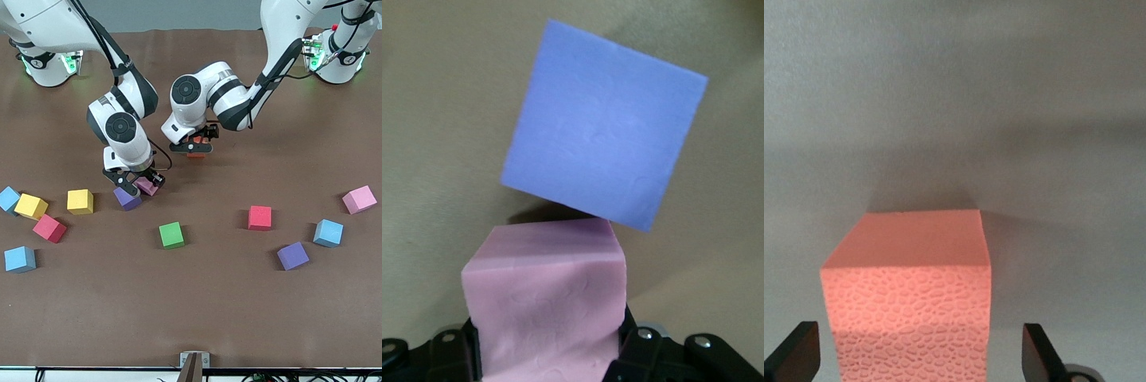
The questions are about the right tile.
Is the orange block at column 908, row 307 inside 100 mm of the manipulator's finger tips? yes
